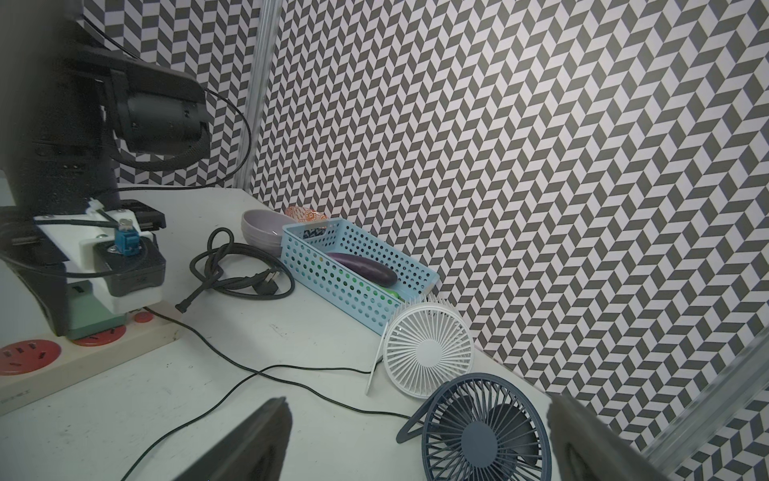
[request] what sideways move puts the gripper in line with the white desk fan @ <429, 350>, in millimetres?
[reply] right 33 mm
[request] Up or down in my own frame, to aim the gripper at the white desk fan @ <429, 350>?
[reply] down
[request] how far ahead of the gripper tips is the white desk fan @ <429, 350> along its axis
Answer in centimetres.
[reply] 21.8 cm
